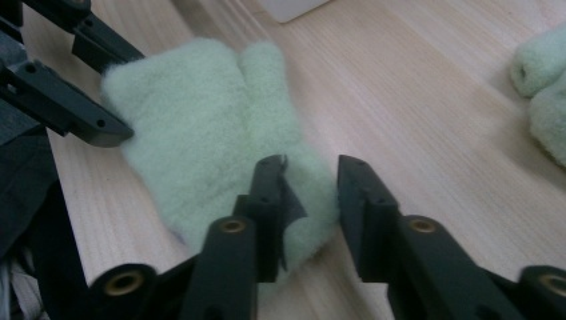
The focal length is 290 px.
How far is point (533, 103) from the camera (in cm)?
11.5
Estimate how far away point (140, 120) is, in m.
0.101
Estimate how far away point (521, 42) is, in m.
0.142
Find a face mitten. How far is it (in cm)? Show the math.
Position in the image: (199, 96)
Edges: (150, 190), (299, 128)
Size in pixels = √((299 − 150)² + (190 − 128)²) = 161 px
Real size ≈ 5.4 cm
Distance from the camera = focal length × real size / size in pixels = 290 × 5.4 / 161 = 9.7 cm
